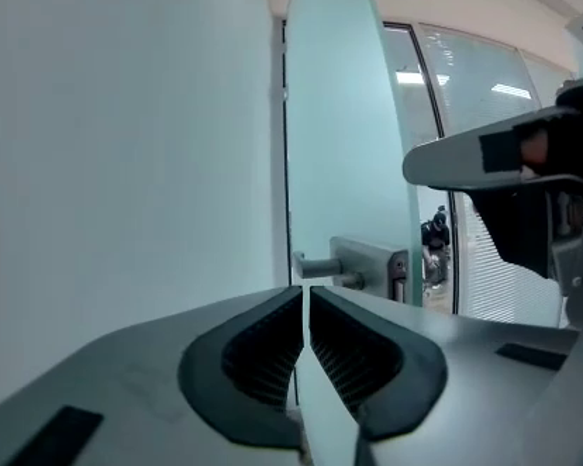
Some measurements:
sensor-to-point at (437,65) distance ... 0.914m
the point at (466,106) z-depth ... 0.915m
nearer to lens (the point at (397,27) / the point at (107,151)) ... The point at (107,151)
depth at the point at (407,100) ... 0.946m
